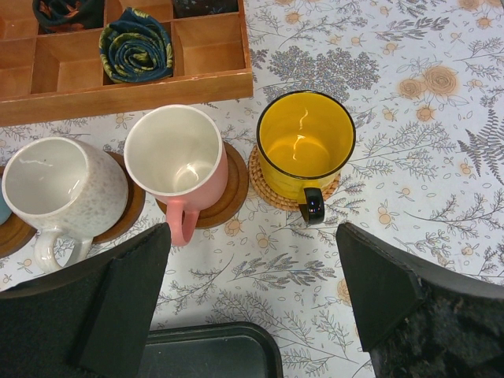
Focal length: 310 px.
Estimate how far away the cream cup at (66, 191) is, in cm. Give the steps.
Real size ≈ 11.0 cm
Edges: (40, 139), (92, 241)
Apparent size = √((92 − 40)² + (241 − 139)²) = 114 px
Depth = focal length × real size / apparent size = 310 × 11.0 / 114 = 29.9 cm
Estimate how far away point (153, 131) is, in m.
0.28
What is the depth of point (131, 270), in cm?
10.5
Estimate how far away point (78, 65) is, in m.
0.41
